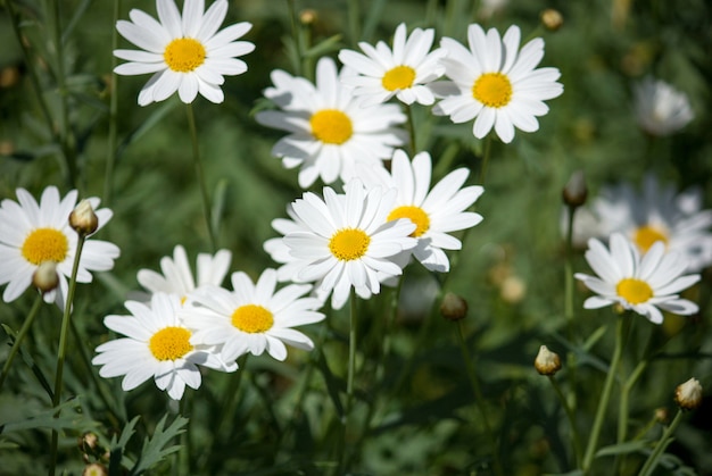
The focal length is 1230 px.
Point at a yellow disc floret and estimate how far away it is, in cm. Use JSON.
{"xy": [46, 245], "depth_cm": 37.4}
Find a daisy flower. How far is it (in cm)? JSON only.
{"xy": [329, 125], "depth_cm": 41.2}
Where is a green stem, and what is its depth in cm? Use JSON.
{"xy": [201, 176], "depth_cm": 39.2}
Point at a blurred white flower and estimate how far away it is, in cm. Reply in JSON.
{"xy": [661, 107], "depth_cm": 56.7}
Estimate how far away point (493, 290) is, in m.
0.59
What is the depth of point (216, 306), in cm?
36.7
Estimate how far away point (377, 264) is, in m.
0.35
